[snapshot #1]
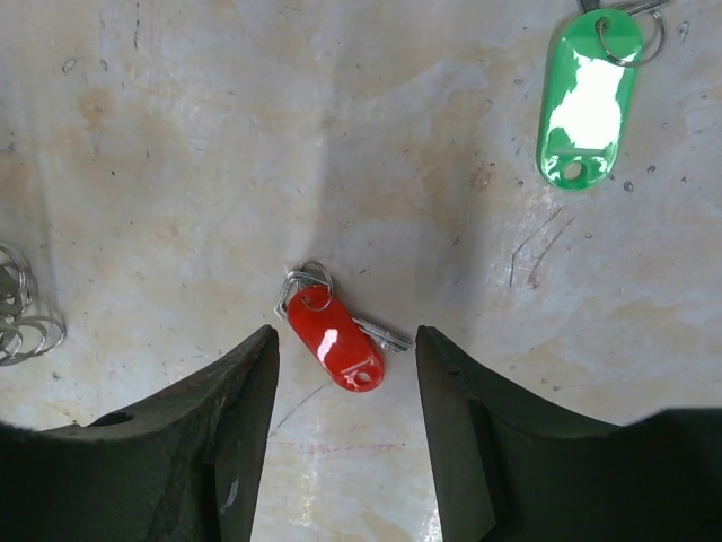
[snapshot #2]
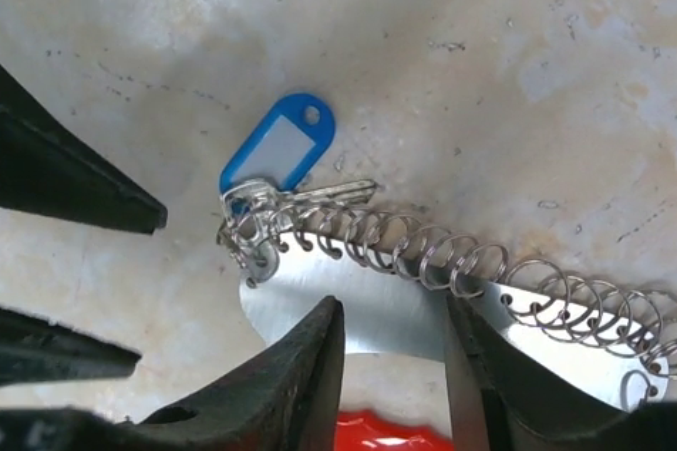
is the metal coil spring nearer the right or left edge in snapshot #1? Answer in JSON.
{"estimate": "left"}

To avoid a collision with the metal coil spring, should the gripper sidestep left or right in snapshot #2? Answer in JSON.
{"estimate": "left"}

